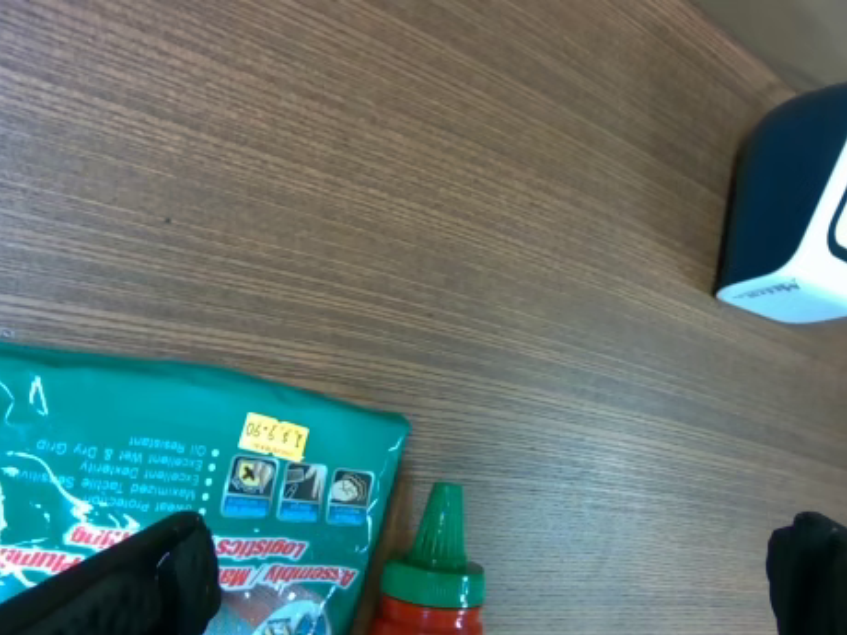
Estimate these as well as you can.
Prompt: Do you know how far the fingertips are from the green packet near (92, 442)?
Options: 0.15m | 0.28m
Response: 0.15m

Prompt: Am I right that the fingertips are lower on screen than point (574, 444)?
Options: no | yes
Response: yes

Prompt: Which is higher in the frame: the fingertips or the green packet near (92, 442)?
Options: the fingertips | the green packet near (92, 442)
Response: the green packet near (92, 442)

